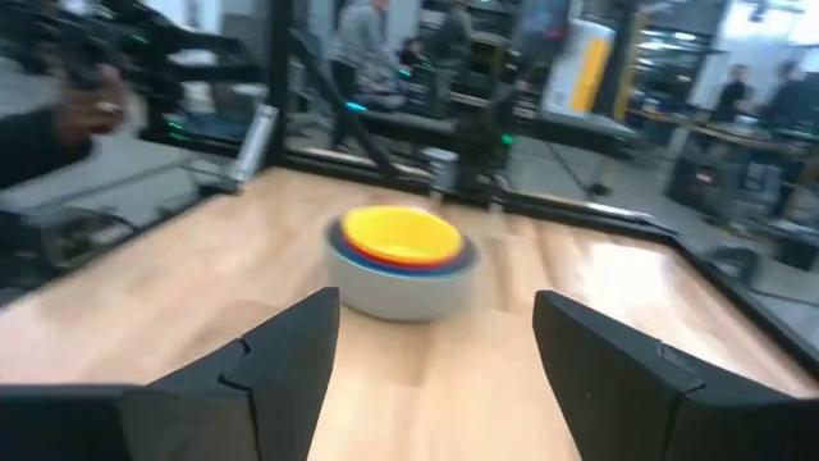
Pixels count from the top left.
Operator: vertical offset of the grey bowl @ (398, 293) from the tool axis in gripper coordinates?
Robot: 121 millimeters down
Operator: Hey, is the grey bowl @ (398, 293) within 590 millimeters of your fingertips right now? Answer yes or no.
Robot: Yes
